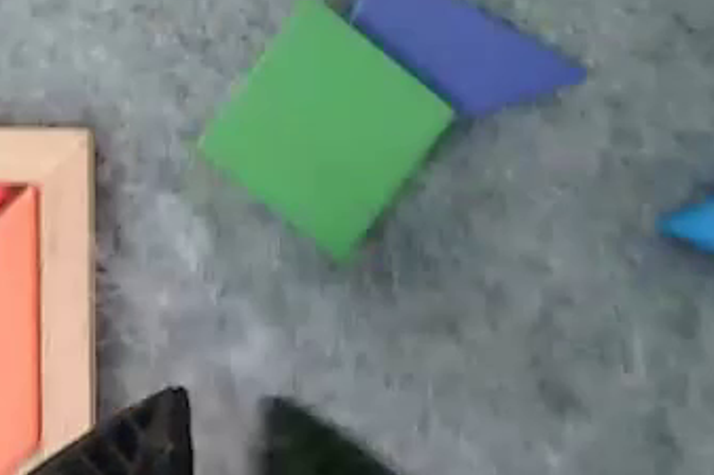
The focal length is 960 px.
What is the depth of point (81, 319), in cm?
18.4
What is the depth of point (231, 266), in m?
0.194
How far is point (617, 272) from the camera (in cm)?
20.2
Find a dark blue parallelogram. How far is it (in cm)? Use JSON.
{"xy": [460, 41], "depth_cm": 18.9}
